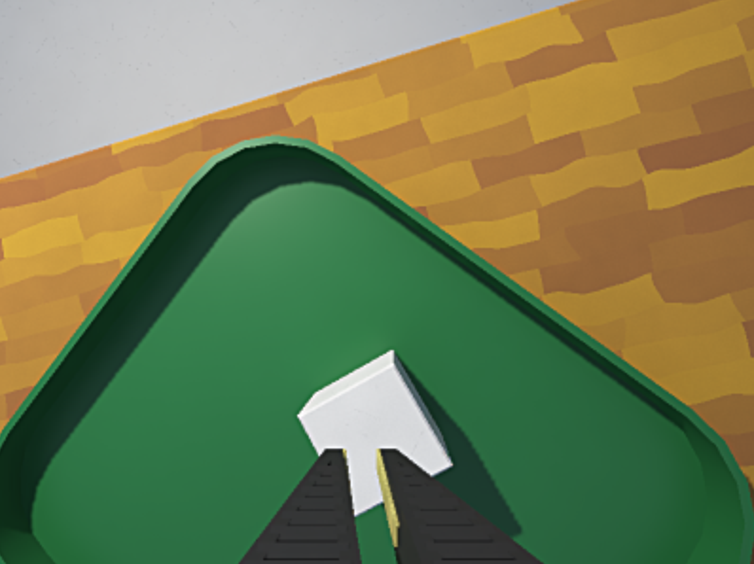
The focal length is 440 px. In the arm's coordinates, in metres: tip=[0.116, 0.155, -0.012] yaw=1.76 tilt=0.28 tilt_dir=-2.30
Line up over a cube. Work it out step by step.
Cube: pixel (374, 424)
Spot straight below the gripper: (370, 400)
Gap right in the picture ≈ 0.001 m
Gap up in the picture ≈ -0.009 m
Picture right, in the arm's axes = (cos(yaw), sin(yaw)) = (cos(1.76), sin(1.76)) = (-0.188, 0.982)
Picture up, in the arm's axes = (-sin(yaw), cos(yaw)) = (-0.982, -0.188)
Move = gap right · picture right + gap up · picture up = 0.001 · (-0.188, 0.982) + (-0.009) · (-0.982, -0.188) = (0.009, 0.003) m
Target = tip + move = (0.116, 0.155) + (0.009, 0.003) = (0.125, 0.158) m
Length of the move = √(0.009² + 0.003²) = 0.009 m
Already lined up (within 0.02 m)? 0.009 < 0.02, so yes
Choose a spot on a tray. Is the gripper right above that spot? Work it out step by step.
Tray: pixel (288, 318)
Spot straight below the gripper: (370, 400)
Gap right in the picture ≈ -0.044 m
Gap up in the picture ≈ 0.029 m
Picture right, in the arm's axes = (cos(yaw), sin(yaw)) = (cos(1.76), sin(1.76)) = (-0.188, 0.982)
Picture up, in the arm's axes = (-sin(yaw), cos(yaw)) = (-0.982, -0.188)
Move = gap right · picture right + gap up · picture up = -0.044 · (-0.188, 0.982) + 0.029 · (-0.982, -0.188) = (-0.020, -0.049) m
Target = tip + move = (0.116, 0.155) + (-0.020, -0.049) = (0.096, 0.106) m
Length of the move = √((-0.020)² + (-0.049)²) = 0.053 m
Lined up (within 0.02 m)? 0.053 ≥ 0.02, so no
